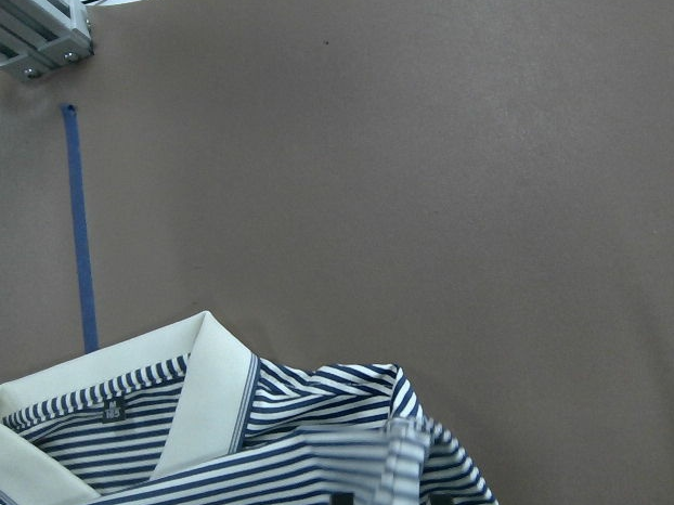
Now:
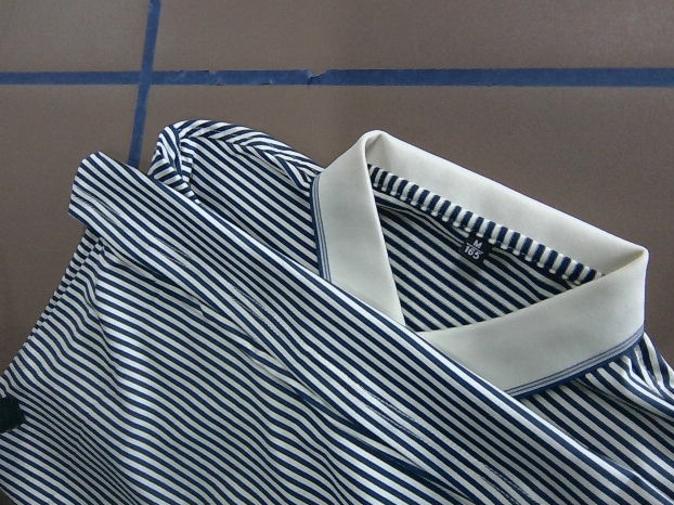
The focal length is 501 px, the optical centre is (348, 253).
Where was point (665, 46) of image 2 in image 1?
out of view
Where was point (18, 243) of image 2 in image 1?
out of view
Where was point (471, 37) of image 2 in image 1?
out of view
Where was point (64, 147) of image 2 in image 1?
out of view
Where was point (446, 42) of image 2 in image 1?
out of view
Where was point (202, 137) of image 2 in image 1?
out of view
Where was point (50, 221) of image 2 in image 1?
out of view
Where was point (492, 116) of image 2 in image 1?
out of view
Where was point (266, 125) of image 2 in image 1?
out of view
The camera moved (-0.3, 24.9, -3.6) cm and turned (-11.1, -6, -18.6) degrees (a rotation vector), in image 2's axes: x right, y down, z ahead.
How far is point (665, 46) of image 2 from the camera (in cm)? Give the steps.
Same point in image 1: out of view, so can't triangulate
Estimated depth ≈ 25.8 cm
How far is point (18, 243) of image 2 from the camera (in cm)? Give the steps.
Same point in image 1: out of view, so can't triangulate
Estimated depth ≈ 37.4 cm
